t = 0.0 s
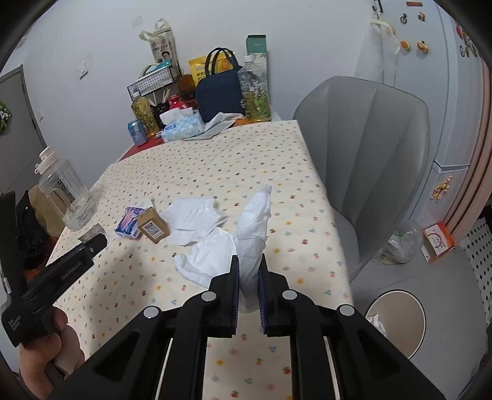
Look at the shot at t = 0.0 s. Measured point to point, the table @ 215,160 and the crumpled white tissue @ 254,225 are 0.338 metres apart.
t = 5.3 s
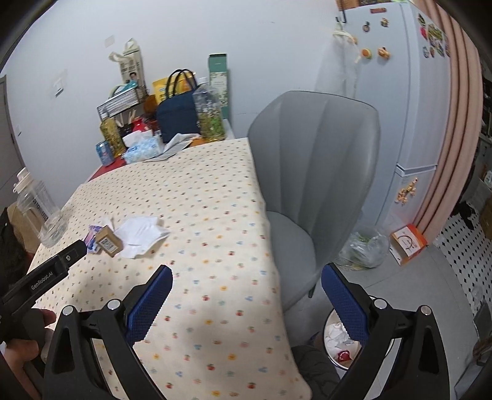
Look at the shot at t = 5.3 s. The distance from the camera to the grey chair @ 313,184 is 0.564 metres.
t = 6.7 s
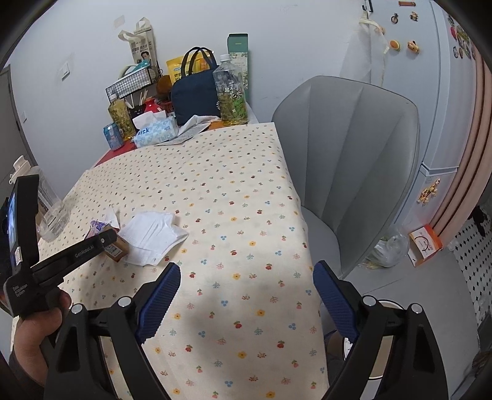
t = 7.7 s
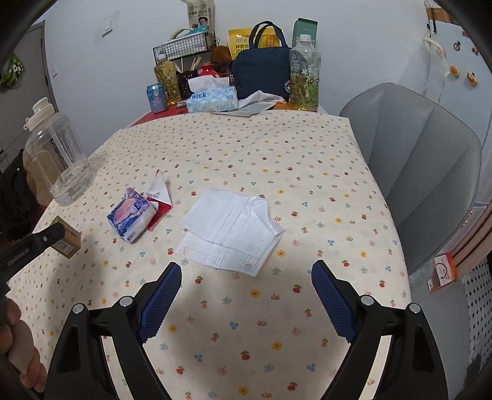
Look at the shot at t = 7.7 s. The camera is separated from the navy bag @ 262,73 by 0.457 metres.
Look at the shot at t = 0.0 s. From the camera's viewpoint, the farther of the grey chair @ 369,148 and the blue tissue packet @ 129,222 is the grey chair.
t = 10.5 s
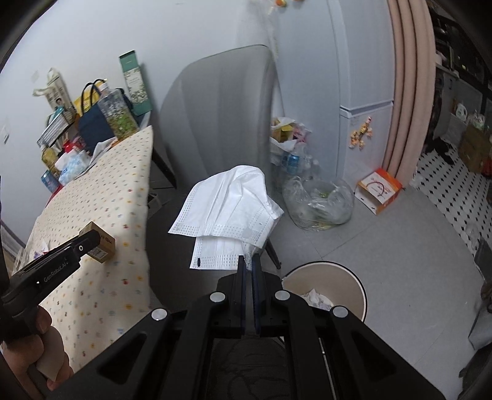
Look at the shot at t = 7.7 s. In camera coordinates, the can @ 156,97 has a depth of 0.518 metres.
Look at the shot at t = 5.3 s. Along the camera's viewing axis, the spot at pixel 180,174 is 0.456 metres out.
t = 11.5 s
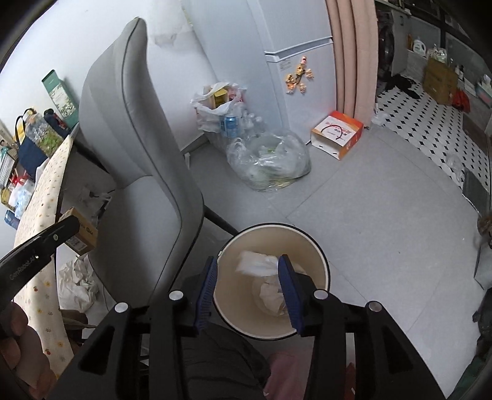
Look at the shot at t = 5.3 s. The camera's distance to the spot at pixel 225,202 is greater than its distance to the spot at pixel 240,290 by 0.133 metres.
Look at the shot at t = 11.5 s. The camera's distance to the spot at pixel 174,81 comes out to 0.823 metres.
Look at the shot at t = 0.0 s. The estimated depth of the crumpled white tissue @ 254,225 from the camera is 0.112 metres.
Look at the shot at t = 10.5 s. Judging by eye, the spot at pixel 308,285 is 0.543 metres from the camera.
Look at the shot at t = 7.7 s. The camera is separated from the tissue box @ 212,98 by 0.432 metres.
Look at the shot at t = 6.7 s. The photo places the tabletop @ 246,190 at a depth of 0.304 metres.
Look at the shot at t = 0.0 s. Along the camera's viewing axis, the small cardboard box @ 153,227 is 0.250 metres out.
